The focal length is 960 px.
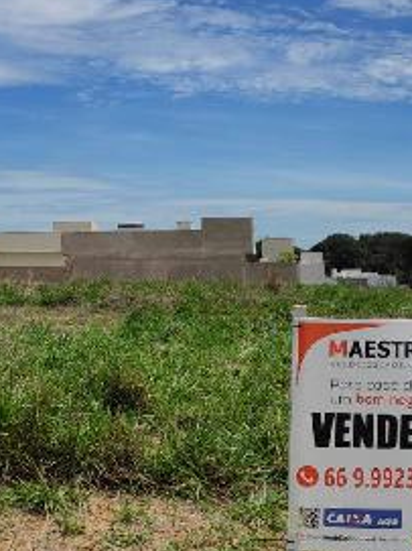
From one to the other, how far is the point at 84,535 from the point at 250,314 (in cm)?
1256

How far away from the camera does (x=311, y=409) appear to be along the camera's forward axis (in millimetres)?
3235

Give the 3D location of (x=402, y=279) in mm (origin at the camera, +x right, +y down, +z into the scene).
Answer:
(14194, 330, 69040)

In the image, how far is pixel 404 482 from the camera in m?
3.22

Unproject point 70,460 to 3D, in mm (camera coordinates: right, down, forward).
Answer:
(-776, 1055, 5414)

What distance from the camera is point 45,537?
456 centimetres

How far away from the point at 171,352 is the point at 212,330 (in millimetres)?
3241

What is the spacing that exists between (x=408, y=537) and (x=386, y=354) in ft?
2.05

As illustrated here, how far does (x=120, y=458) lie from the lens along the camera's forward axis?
549 cm

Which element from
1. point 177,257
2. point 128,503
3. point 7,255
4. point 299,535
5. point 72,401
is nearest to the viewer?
point 299,535

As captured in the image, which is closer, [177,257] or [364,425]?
[364,425]

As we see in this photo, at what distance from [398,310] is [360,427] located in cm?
1590

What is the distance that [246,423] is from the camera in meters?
6.29

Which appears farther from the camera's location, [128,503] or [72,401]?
[72,401]

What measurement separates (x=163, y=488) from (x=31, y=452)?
0.78 meters

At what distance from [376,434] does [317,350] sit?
347 millimetres

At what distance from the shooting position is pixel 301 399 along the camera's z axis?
323 centimetres

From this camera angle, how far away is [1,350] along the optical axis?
9.44 meters

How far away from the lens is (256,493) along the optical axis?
17.3 ft

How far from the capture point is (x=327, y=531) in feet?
10.5

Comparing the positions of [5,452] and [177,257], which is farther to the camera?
[177,257]

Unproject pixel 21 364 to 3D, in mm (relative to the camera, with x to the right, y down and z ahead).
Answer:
(-1518, 738, 7844)

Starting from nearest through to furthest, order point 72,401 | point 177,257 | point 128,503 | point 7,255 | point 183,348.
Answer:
point 128,503
point 72,401
point 183,348
point 177,257
point 7,255
